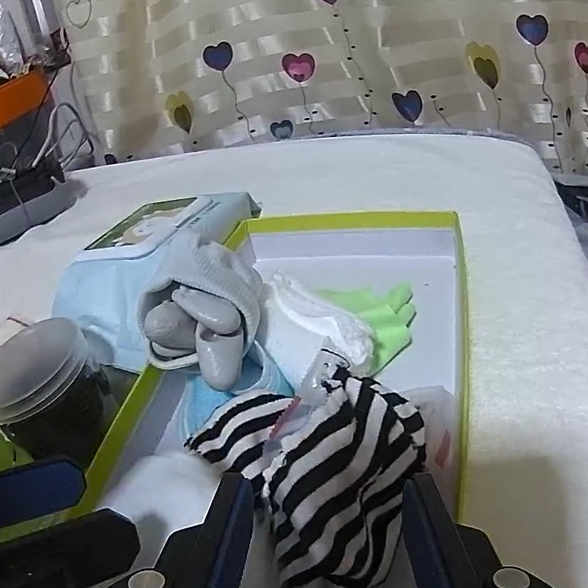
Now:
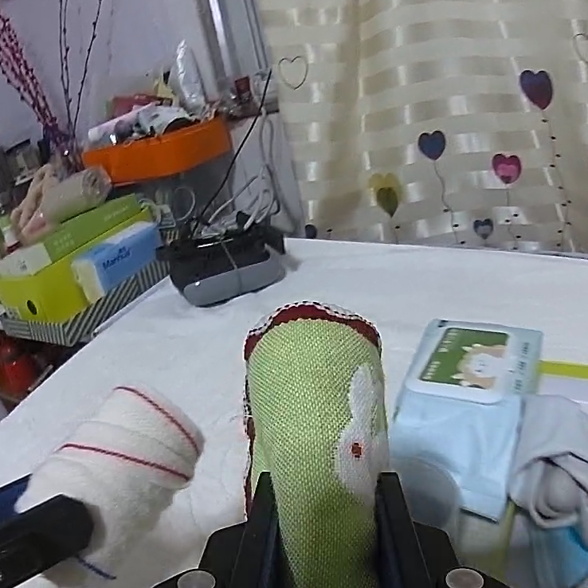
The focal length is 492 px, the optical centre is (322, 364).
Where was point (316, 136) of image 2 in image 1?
[107, 68]
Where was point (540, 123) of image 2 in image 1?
[331, 19]
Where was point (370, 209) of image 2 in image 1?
[167, 129]
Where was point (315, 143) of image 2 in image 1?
[106, 74]
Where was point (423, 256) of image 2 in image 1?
[197, 160]
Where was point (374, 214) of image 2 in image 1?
[173, 134]
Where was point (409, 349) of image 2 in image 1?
hidden
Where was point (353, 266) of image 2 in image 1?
[132, 181]
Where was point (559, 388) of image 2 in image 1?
[270, 246]
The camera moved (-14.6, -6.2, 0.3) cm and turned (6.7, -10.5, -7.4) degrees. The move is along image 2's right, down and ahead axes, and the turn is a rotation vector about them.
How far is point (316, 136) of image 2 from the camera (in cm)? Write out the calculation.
In image 1: (107, 68)
Lens distortion: too large to triangulate
Estimated depth ≈ 69.8 cm
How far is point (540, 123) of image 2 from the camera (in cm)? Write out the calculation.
In image 1: (331, 19)
Lens distortion: too large to triangulate
Estimated depth ≈ 64.3 cm
